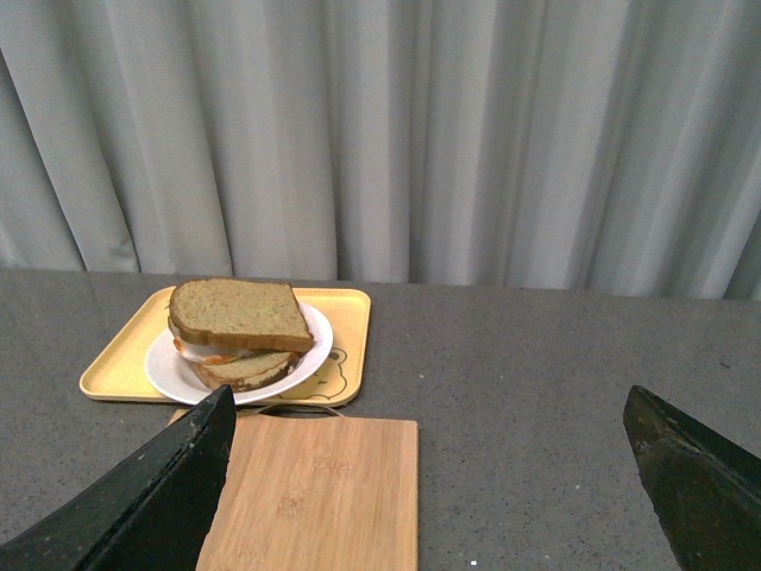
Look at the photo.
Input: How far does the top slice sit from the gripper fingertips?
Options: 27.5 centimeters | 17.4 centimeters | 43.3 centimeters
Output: 43.3 centimeters
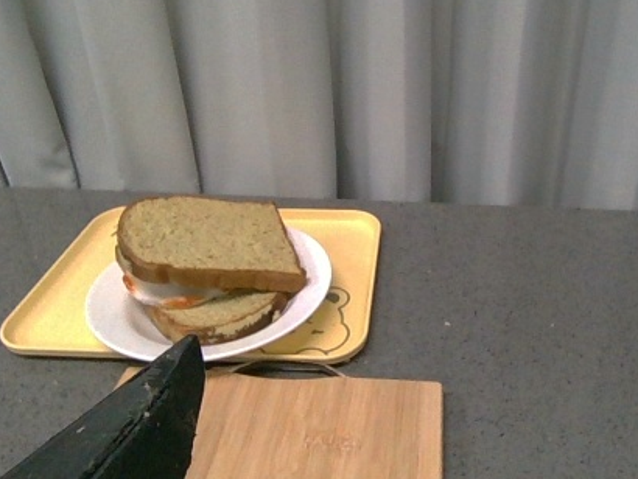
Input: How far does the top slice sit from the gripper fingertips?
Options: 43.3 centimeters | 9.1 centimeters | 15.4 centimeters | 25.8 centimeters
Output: 43.3 centimeters
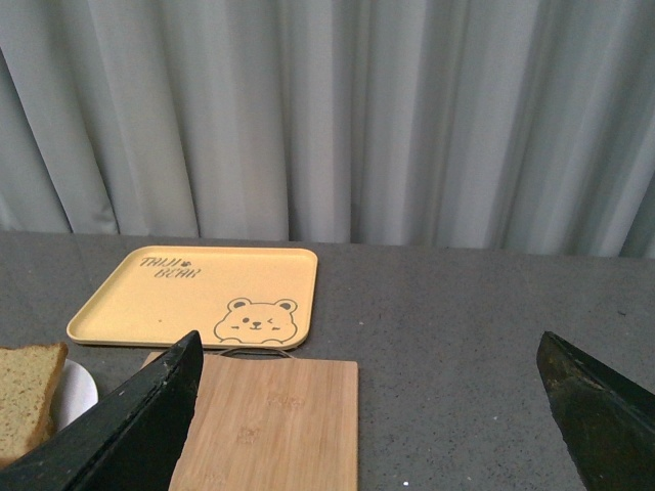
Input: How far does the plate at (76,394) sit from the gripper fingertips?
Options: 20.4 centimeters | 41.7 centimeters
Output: 41.7 centimeters
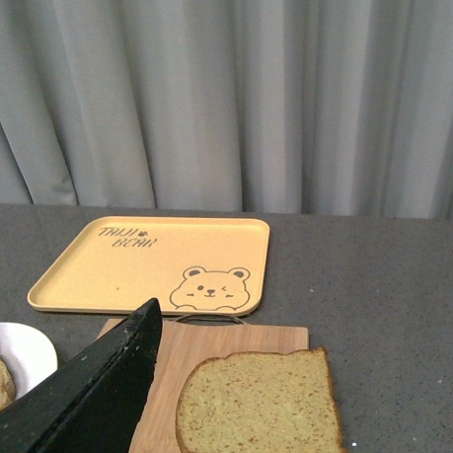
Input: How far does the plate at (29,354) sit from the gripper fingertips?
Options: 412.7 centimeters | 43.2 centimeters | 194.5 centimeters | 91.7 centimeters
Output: 43.2 centimeters
